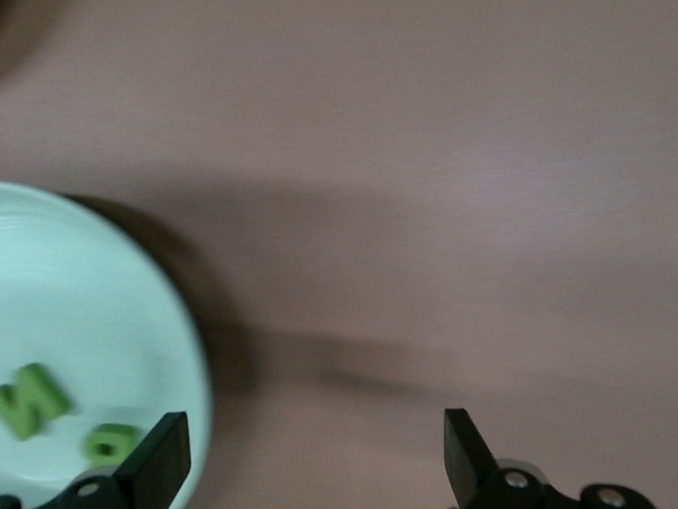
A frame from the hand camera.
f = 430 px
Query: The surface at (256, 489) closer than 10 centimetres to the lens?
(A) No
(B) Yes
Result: A
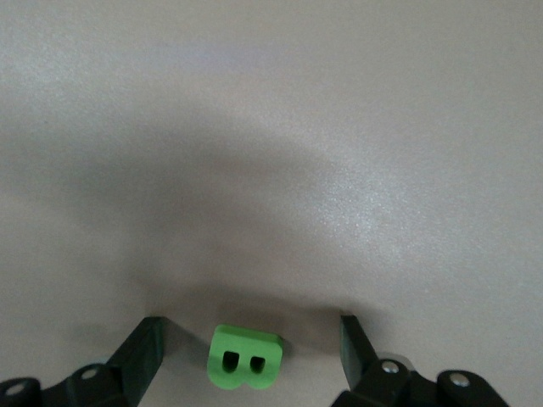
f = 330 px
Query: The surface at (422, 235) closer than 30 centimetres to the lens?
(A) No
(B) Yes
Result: B
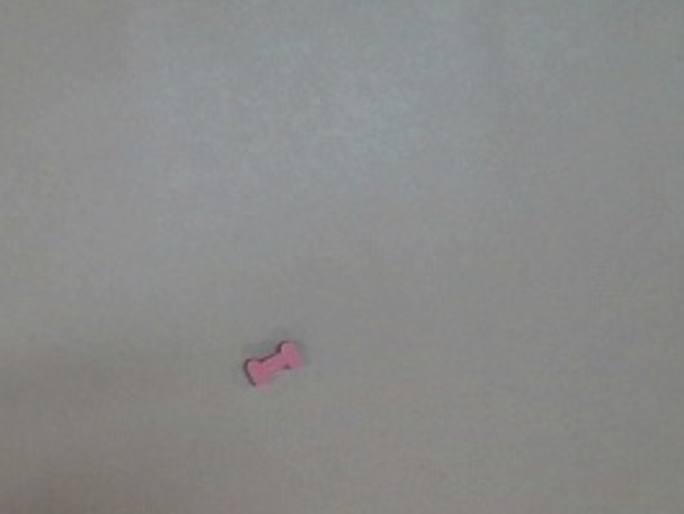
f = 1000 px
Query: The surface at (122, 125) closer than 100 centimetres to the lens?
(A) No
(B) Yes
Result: B
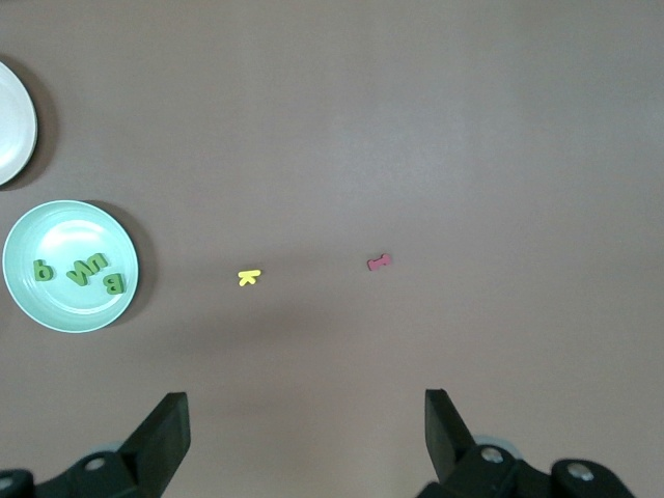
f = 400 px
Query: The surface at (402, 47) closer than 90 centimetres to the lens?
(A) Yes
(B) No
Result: A
